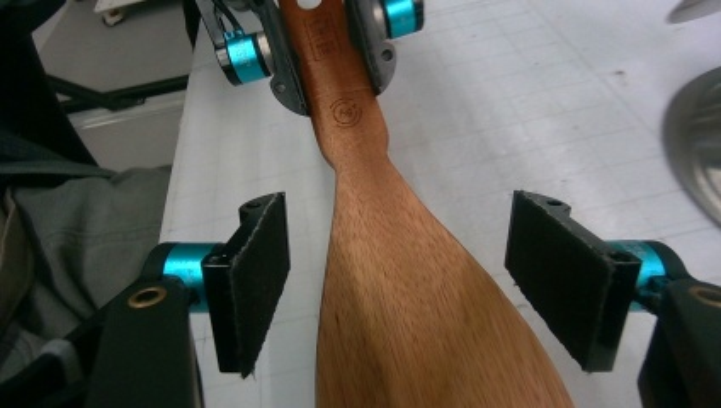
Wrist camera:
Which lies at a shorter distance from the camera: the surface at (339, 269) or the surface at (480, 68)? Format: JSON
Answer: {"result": "surface at (339, 269)"}
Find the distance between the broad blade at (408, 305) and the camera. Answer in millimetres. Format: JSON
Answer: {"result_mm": 107}
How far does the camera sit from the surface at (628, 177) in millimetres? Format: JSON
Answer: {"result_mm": 167}
